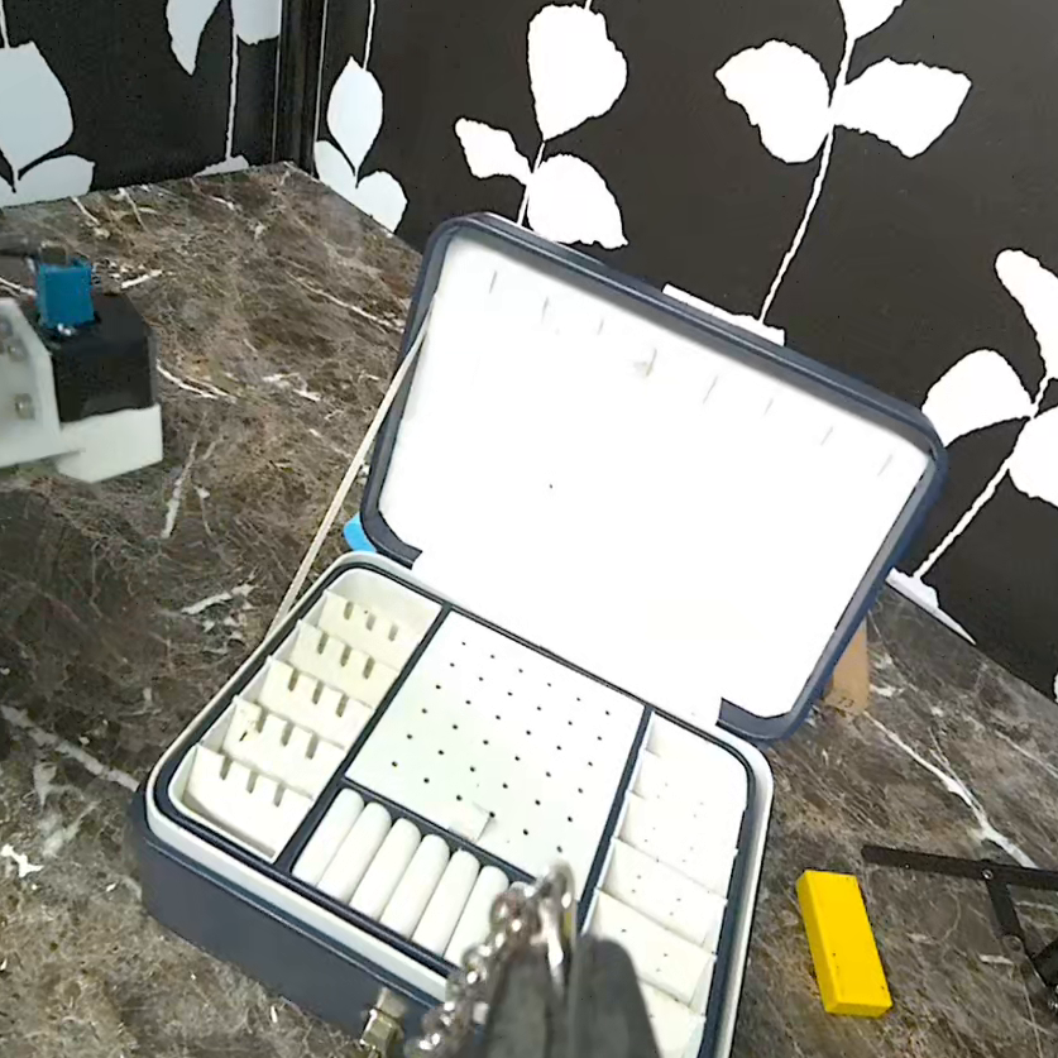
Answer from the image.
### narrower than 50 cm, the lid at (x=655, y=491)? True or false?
True

